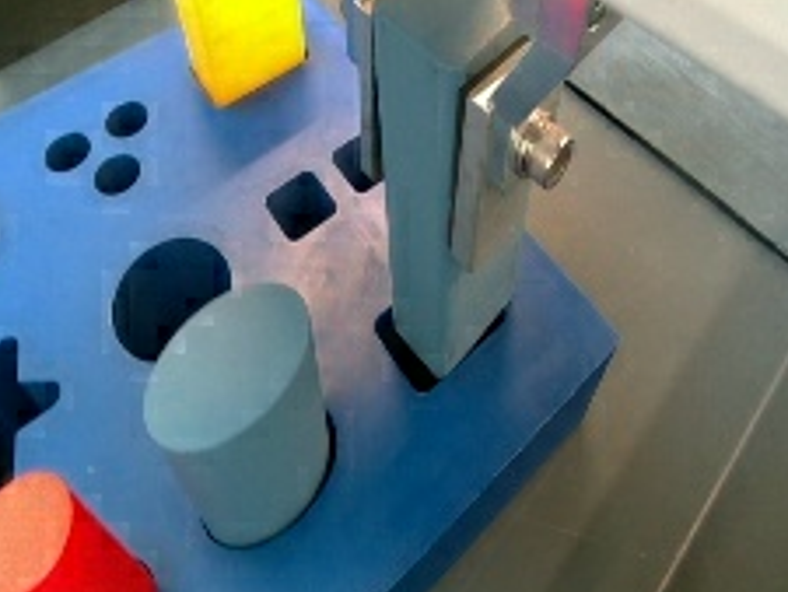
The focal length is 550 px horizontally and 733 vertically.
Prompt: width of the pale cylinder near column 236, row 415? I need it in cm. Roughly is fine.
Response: Around 5 cm.

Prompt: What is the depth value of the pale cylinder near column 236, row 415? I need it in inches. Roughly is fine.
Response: Around 5 in.

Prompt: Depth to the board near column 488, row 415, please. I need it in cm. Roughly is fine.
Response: Around 18 cm.

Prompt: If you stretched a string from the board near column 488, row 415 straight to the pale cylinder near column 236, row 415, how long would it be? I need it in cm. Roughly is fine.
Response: Around 9 cm.

